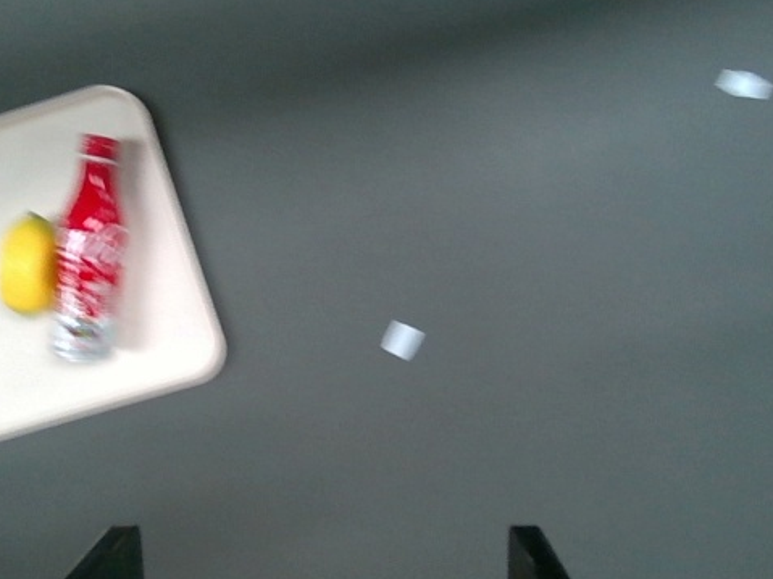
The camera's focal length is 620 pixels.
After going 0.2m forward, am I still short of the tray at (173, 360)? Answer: yes
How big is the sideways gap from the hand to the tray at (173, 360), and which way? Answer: 0.161m to the left
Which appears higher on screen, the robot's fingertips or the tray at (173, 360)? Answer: the tray at (173, 360)
